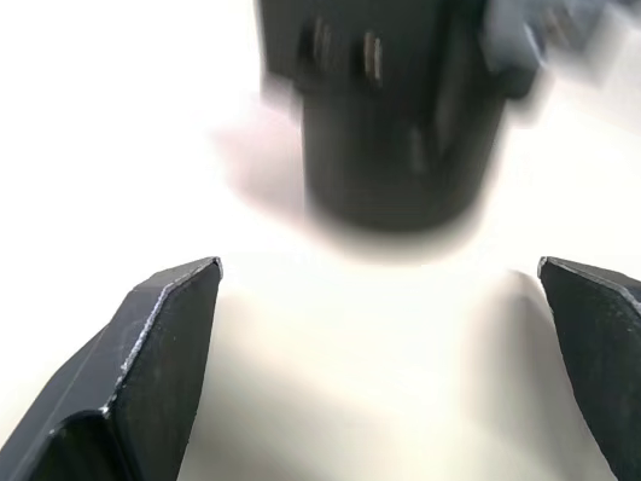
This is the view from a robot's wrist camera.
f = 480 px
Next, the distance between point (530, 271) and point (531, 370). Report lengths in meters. 0.027 meters
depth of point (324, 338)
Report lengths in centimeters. 10.1 centimeters
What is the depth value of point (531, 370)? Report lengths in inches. 3.7 inches
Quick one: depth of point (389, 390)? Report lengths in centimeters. 9.3 centimeters
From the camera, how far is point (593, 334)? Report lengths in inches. 3.0 inches
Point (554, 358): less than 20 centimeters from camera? yes
